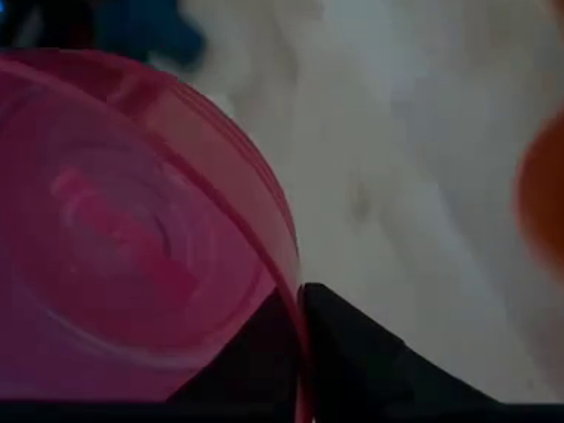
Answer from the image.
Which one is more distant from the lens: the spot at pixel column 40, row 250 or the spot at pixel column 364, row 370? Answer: The spot at pixel column 40, row 250
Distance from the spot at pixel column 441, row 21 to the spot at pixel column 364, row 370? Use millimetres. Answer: 294 mm
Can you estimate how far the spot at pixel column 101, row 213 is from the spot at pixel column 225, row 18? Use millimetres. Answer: 370 mm
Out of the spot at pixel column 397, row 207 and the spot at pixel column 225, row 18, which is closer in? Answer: The spot at pixel column 397, row 207
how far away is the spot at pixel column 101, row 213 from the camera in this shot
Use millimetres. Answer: 137 mm
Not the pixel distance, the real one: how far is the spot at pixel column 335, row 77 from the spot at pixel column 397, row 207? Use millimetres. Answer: 114 mm
